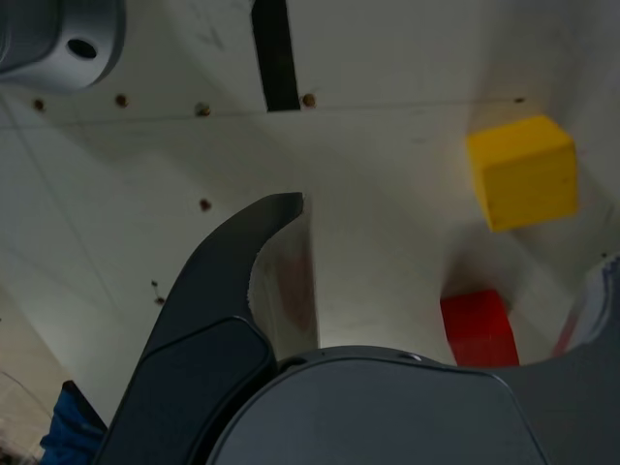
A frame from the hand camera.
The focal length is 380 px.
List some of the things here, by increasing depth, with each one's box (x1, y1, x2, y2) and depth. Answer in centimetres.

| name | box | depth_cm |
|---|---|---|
| yellow cube | [468, 115, 577, 232] | 18.1 |
| red block | [440, 290, 519, 367] | 25.6 |

